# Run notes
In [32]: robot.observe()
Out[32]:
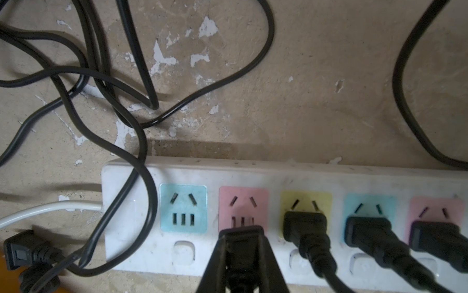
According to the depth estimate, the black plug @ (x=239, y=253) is 0.08 meters from the camera.
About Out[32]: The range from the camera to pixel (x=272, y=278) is 0.06 meters.
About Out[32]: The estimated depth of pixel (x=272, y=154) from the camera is 0.15 meters.
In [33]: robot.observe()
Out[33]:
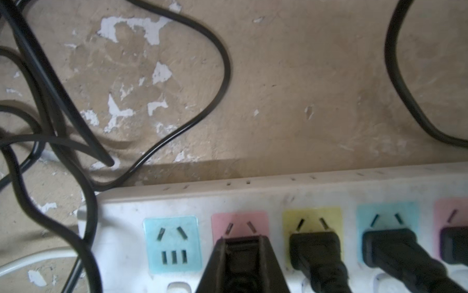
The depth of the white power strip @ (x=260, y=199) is 0.10 meters.
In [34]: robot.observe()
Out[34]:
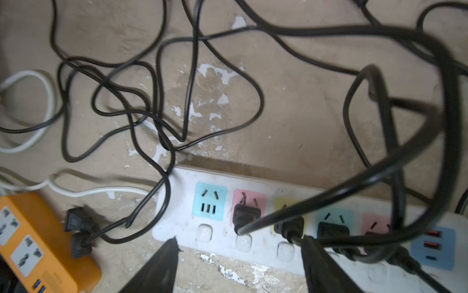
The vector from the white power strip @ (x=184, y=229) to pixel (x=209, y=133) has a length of 0.11 meters.
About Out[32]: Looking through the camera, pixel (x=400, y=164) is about 0.14 meters away.
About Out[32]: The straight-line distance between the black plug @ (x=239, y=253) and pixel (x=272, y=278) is 0.02 meters.
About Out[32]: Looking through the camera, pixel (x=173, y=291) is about 0.17 meters away.
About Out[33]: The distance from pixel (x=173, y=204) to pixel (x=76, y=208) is 0.10 meters.
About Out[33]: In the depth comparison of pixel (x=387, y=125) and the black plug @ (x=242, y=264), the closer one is the black plug @ (x=242, y=264).
